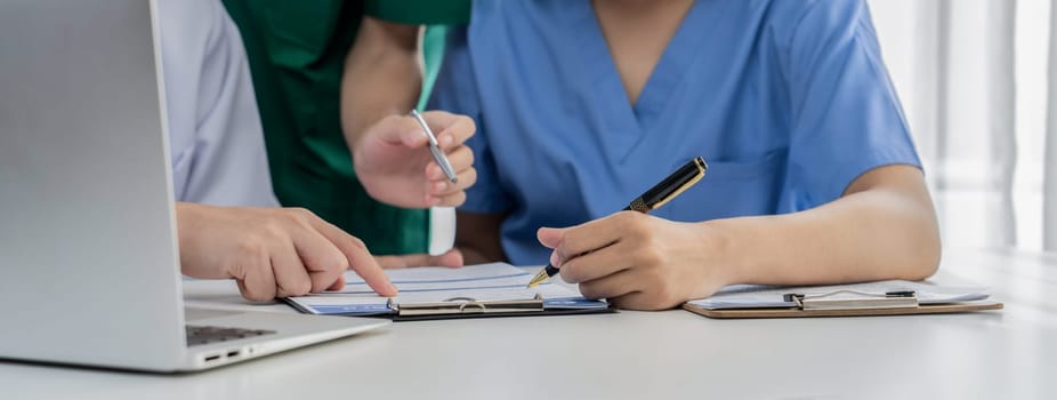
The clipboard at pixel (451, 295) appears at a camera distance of 1.2 m.
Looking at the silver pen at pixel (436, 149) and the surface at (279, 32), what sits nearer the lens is the silver pen at pixel (436, 149).
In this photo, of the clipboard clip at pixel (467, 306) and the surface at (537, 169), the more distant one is the surface at (537, 169).
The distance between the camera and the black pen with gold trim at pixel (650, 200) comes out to 1.2 m.
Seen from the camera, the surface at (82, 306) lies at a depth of 0.9 m.
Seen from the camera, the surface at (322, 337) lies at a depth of 1.0 m.
